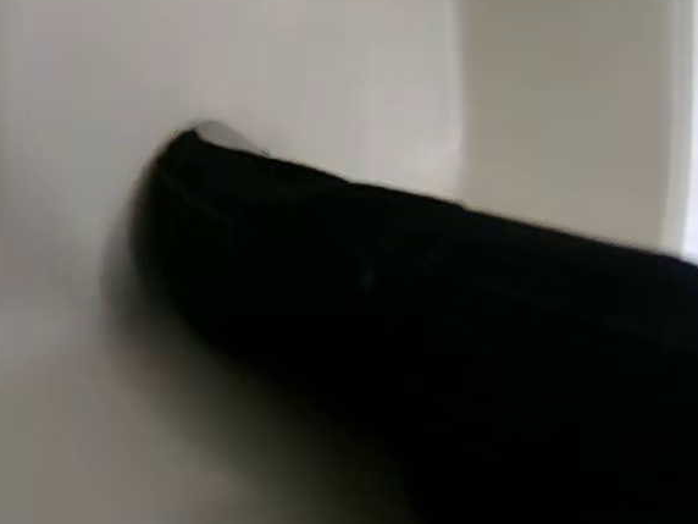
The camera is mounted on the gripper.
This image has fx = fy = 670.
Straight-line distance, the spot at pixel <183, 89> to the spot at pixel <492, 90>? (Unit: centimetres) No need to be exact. 8 centimetres.
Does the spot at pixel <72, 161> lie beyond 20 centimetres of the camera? No.
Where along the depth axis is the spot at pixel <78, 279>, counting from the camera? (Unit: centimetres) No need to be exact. 10 centimetres.
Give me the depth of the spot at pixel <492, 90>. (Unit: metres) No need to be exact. 0.16 metres.
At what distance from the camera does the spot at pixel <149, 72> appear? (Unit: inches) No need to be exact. 4 inches.
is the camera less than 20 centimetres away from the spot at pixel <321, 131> Yes.
